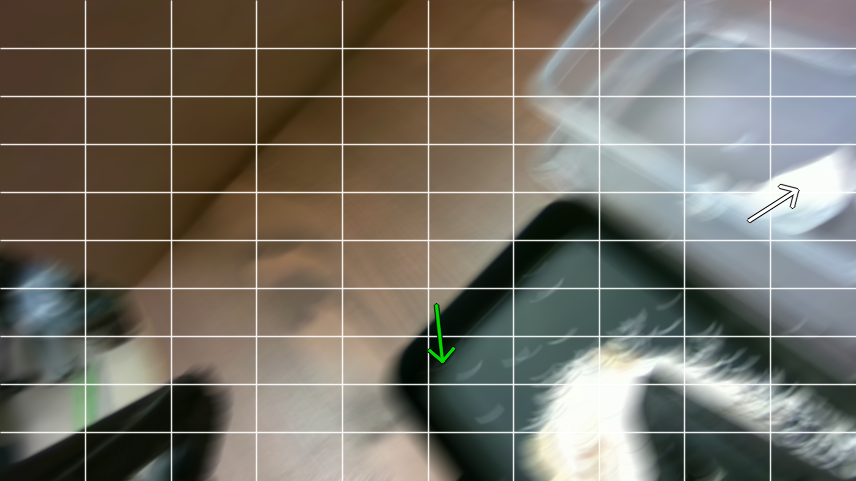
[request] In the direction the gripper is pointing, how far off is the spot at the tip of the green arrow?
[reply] 18.2cm
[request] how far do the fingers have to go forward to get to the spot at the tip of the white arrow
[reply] 16.7cm
